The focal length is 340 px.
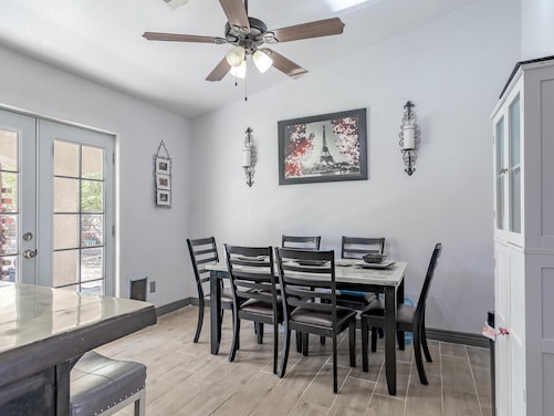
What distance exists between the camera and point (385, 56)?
3.47 m

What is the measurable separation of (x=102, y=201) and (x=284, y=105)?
225 cm

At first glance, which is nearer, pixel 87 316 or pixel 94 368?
pixel 87 316

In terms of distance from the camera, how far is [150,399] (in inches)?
84.4

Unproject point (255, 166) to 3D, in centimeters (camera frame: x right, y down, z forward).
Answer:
(-26, -50, 410)

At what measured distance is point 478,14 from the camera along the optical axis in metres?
3.12

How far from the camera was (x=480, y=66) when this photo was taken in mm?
3104

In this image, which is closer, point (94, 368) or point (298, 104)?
point (94, 368)

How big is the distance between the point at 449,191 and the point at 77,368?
3.14 meters

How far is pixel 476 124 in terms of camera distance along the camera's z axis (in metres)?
3.10

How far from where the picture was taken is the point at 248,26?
197cm

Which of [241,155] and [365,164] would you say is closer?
[365,164]

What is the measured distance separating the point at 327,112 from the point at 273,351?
2491 mm

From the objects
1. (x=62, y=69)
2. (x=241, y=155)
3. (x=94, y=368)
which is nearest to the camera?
(x=94, y=368)

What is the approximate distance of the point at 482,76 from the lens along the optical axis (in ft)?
10.2

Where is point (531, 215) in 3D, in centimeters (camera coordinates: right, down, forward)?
(76, 2, 102)

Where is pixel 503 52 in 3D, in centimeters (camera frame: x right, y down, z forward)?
(198, -136, 304)

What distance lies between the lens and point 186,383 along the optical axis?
2360 mm

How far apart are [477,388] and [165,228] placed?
341 centimetres

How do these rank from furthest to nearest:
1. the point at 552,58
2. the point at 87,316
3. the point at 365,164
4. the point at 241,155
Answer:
the point at 241,155, the point at 365,164, the point at 552,58, the point at 87,316

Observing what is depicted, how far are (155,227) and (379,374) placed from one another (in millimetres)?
2824

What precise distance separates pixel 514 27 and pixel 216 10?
255 centimetres

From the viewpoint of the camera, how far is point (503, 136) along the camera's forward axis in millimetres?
1423
